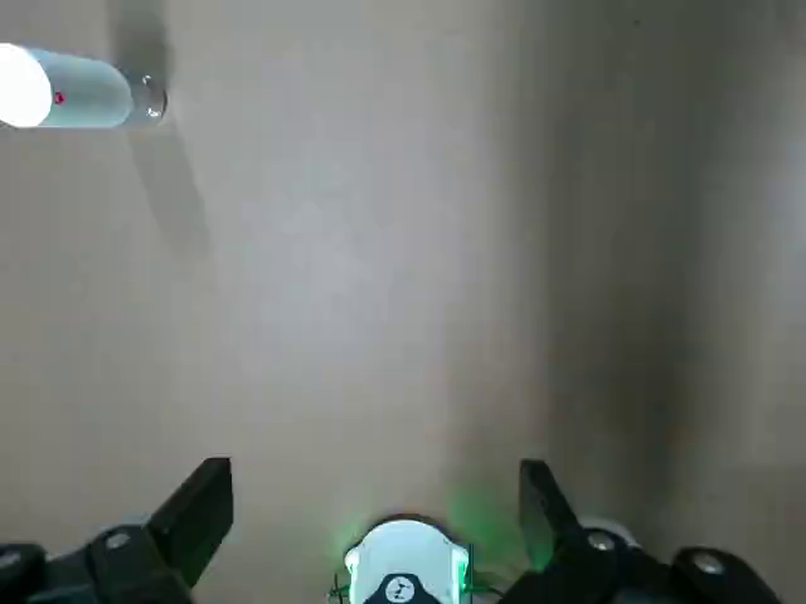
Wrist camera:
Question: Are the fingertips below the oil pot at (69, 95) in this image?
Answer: Yes.

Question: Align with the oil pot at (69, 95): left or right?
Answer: Going by the photo, left.

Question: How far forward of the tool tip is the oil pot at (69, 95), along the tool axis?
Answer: 25.8 cm along the approach axis.

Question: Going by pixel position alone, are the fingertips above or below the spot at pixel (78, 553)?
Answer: In the picture, the fingertips are above the spot at pixel (78, 553).

